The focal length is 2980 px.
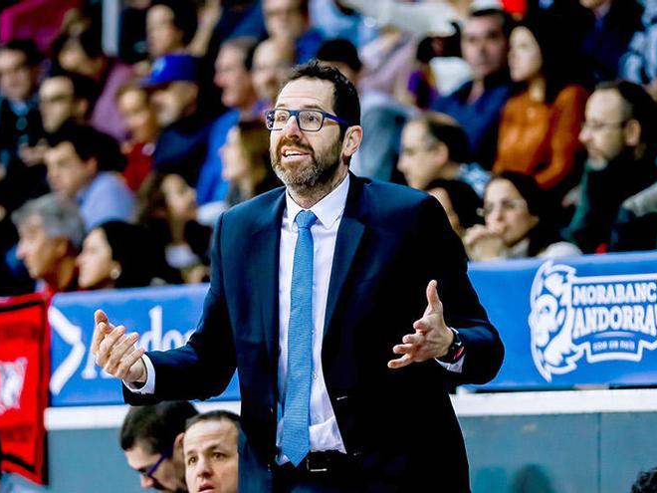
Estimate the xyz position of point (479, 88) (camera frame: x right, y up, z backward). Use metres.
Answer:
(0.77, 0.80, -15.12)

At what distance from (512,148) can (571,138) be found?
0.51 meters

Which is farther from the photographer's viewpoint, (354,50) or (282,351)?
(354,50)

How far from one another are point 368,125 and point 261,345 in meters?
8.33

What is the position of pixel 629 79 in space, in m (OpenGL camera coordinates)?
(1.40, 0.78, -13.85)

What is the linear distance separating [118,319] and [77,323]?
0.37 metres

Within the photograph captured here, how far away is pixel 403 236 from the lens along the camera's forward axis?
719 centimetres

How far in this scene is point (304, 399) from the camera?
7.05 metres

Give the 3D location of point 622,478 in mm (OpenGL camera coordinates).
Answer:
(930, -734, -9426)

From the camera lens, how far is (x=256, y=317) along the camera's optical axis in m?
7.27

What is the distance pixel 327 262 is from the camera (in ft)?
23.8

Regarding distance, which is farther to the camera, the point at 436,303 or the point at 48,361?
the point at 48,361

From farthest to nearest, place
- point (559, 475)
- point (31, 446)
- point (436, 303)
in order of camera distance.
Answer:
point (31, 446) > point (559, 475) > point (436, 303)

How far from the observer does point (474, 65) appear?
593 inches

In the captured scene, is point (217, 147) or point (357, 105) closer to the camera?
point (357, 105)

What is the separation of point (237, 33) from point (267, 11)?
0.93 m

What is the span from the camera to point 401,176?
1514 cm

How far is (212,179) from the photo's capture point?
16940 millimetres

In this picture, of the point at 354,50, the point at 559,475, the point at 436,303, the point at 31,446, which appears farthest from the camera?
the point at 354,50

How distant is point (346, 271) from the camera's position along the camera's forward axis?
7.12m

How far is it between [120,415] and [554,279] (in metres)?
2.87

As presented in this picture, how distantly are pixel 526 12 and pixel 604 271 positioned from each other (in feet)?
16.5

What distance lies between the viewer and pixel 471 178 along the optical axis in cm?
1441
